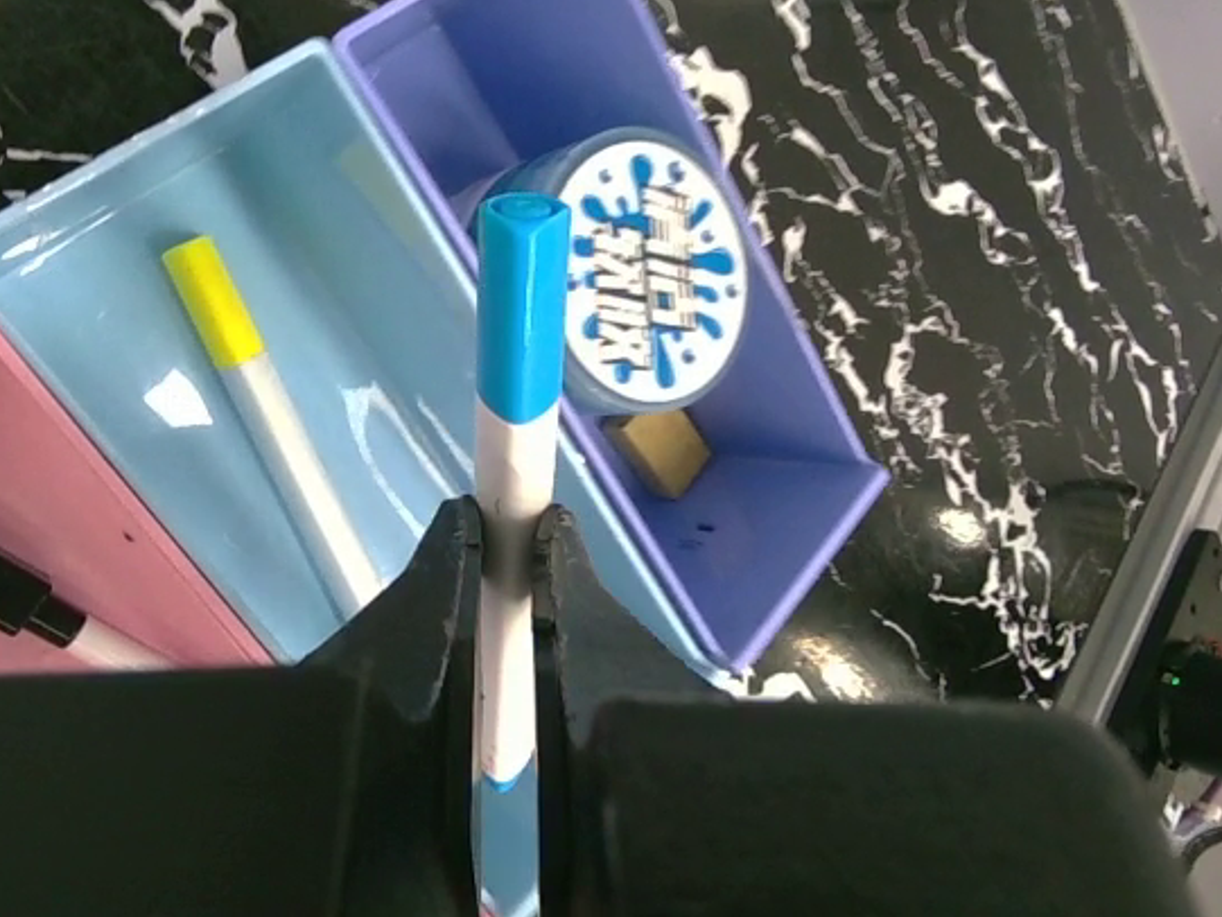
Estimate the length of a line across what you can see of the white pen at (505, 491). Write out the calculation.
Real span ≈ 1.2 cm
Edges: (476, 491), (551, 493)
Span in pixels = √((551 − 476)² + (493 − 491)²) = 75 px
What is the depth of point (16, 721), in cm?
3.3
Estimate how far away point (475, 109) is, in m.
0.251
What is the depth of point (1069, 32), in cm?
42.3
